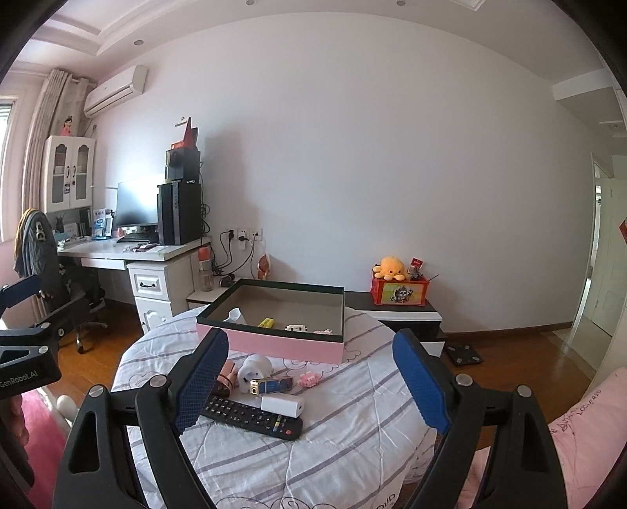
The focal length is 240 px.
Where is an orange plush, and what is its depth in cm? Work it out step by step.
Position in the image: (390, 269)
Opposite edges: (389, 256), (389, 280)
Apparent size = 280 - 256 = 24 px
Actual size ~ 13.9 cm
Depth = focal length * actual size / apparent size = 240 * 13.9 / 24 = 139.0 cm
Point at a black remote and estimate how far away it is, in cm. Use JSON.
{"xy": [249, 417], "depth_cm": 26.2}
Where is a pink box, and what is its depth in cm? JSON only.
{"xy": [314, 306], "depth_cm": 62.1}
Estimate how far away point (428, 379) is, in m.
0.07
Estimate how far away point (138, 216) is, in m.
1.42
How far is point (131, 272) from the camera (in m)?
1.09
